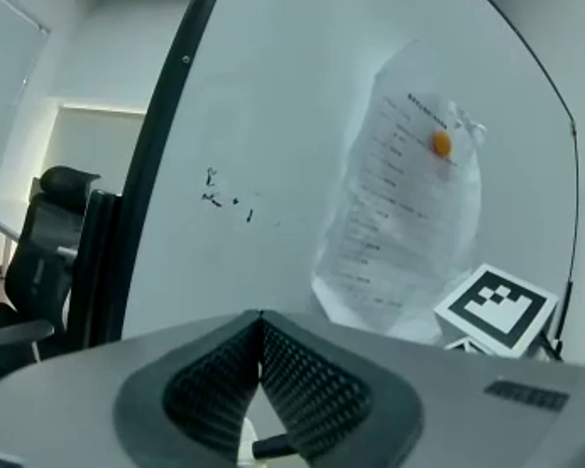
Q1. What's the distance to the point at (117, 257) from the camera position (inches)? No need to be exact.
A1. 6 inches

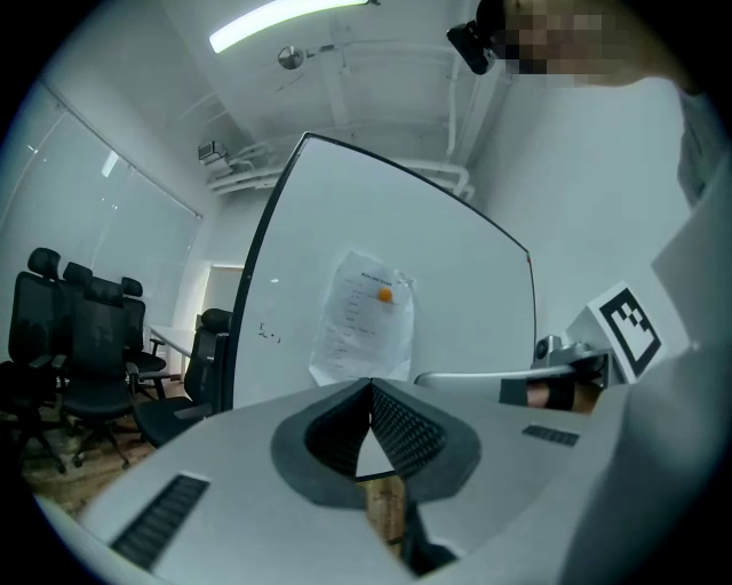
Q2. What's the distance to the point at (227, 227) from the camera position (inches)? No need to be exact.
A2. 80 inches

